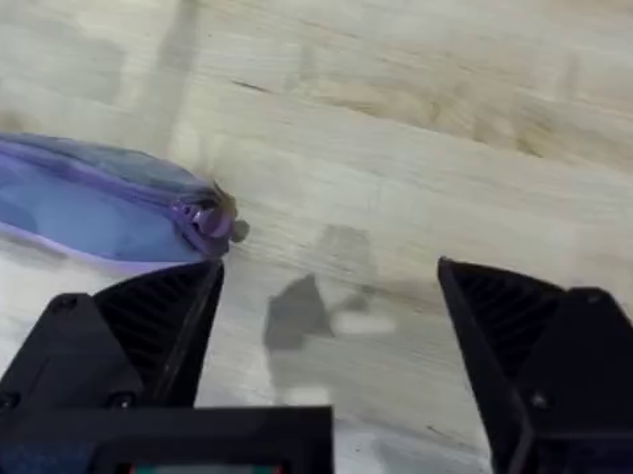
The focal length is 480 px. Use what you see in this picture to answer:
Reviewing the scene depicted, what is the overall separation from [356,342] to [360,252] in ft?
0.223

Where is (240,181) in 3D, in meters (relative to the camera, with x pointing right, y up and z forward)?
(-0.060, 0.044, 0.382)

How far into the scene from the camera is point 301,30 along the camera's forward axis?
0.395 meters

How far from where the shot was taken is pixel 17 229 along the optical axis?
1.161 ft

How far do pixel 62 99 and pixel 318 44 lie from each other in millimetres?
218

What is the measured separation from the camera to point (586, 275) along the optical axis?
34.9 centimetres

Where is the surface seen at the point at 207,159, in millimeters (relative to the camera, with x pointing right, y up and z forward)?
(-87, 62, 387)

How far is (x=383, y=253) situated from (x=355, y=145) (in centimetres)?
8.8

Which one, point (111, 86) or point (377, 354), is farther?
point (111, 86)

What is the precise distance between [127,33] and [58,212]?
175 millimetres

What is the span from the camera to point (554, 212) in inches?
14.07

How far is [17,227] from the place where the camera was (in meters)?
0.352

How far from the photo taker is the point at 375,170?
0.374m

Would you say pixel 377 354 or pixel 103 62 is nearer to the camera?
pixel 377 354

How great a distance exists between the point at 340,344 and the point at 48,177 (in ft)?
0.741

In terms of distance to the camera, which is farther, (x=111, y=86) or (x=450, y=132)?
(x=111, y=86)

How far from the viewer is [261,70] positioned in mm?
393

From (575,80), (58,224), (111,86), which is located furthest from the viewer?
(111,86)

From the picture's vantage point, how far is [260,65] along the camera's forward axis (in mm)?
394

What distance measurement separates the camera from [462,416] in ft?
1.132

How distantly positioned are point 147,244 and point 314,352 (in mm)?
143

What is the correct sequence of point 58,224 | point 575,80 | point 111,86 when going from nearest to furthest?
1. point 58,224
2. point 575,80
3. point 111,86

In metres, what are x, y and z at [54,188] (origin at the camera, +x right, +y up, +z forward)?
(-0.167, 0.031, 0.310)
